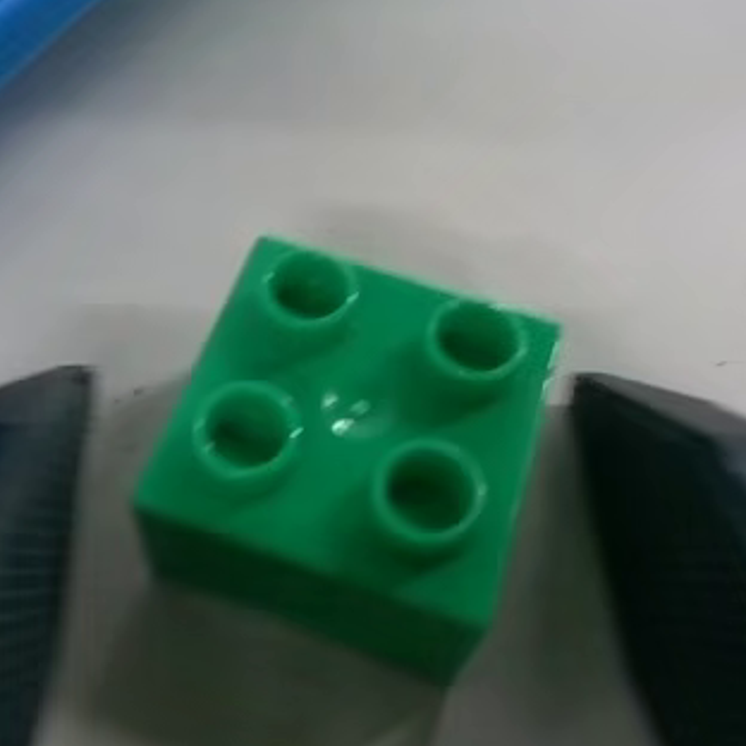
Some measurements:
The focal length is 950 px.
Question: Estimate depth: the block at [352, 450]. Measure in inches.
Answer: The depth is 3.3 inches.

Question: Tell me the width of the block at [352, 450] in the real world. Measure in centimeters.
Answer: About 3.0 centimeters, judging by the image.

